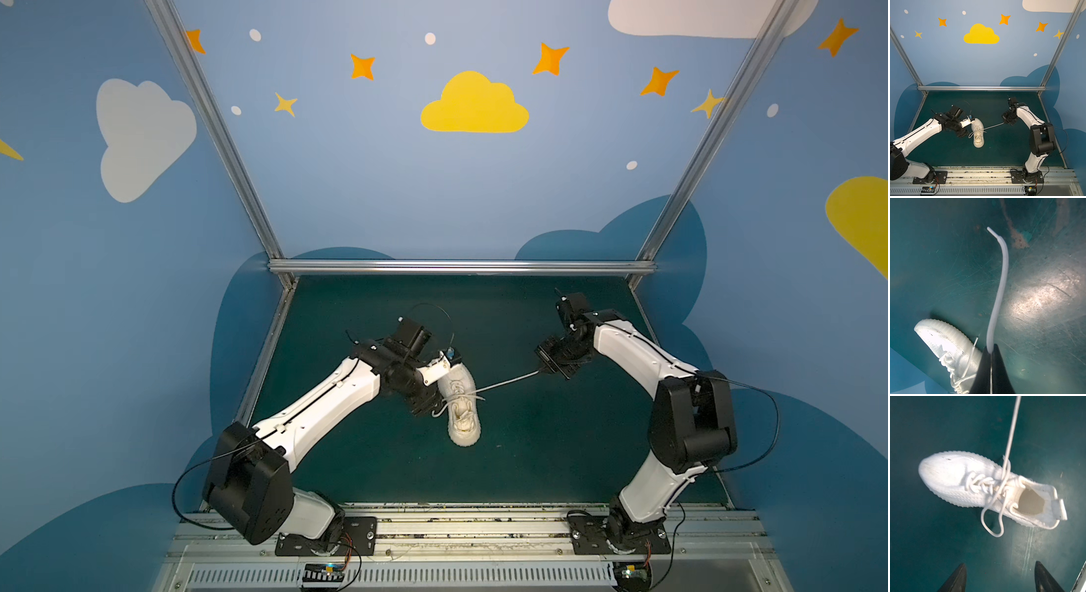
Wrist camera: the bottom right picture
Prompt: Is the gap between the fingertips and the shoe at (x=953, y=477) smaller than 31 centimetres?
Response: yes

